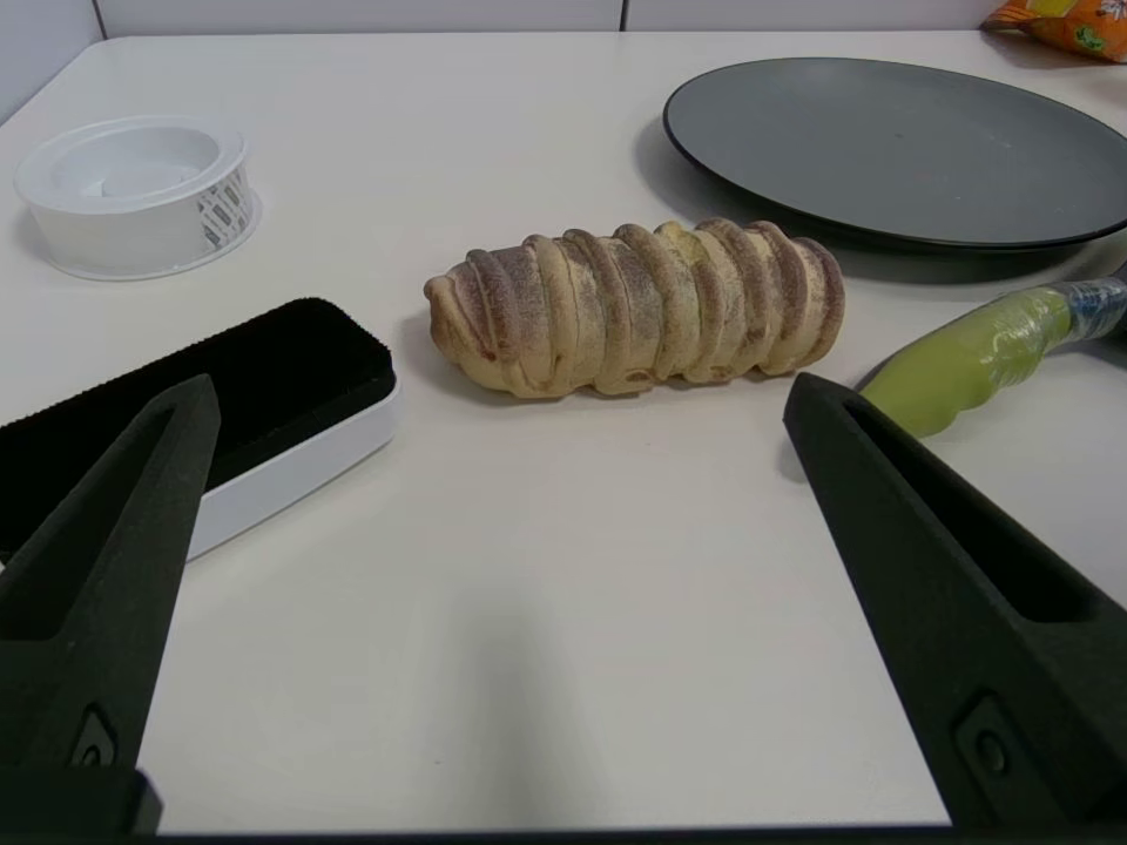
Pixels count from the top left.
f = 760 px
Quick question, how long is the striped bread roll?
[1] 14.2 centimetres
[2] 7.5 centimetres
1
